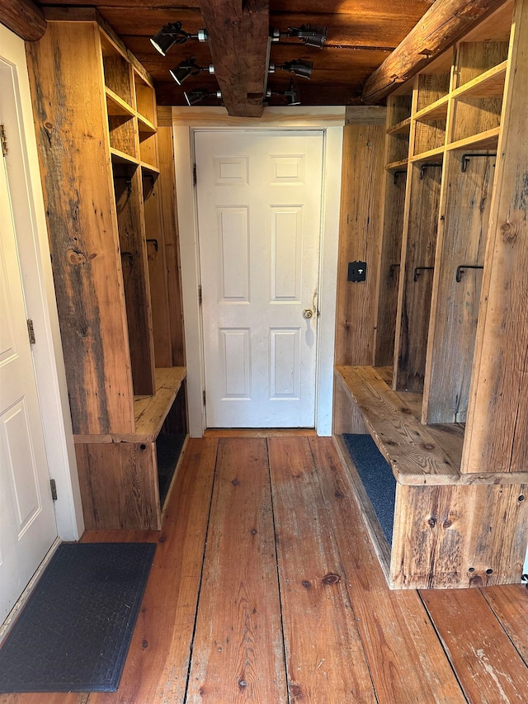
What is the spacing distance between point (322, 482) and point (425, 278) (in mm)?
1356

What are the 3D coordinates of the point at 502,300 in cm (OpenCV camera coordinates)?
(86, -18, 162)

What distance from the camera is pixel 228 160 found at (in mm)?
2969

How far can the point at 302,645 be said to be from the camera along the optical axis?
1.68 meters

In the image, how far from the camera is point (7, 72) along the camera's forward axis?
1696mm

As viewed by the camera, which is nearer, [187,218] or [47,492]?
[47,492]

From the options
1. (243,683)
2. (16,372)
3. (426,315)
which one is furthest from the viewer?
(426,315)

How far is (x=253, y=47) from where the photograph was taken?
1610mm

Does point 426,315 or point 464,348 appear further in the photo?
point 426,315

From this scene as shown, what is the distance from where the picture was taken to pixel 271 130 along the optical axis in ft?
9.52

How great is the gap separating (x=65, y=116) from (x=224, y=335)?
1.72 metres

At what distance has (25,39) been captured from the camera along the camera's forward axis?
1.76 metres

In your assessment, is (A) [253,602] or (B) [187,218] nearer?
(A) [253,602]

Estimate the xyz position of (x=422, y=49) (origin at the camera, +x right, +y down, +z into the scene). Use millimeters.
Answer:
(676, -1286, 1920)

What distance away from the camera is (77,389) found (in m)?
2.15

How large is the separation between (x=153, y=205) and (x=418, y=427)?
211 centimetres

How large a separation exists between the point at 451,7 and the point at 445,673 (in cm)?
237

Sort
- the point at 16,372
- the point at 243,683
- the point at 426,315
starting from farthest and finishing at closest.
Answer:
1. the point at 426,315
2. the point at 16,372
3. the point at 243,683

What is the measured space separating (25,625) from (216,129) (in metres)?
2.80

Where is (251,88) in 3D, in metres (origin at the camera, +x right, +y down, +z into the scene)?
(-0.06, -1.24, 2.12)

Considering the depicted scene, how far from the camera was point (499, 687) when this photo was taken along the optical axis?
1518mm

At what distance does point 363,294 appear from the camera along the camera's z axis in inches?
123

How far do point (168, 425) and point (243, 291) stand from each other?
1.12 metres
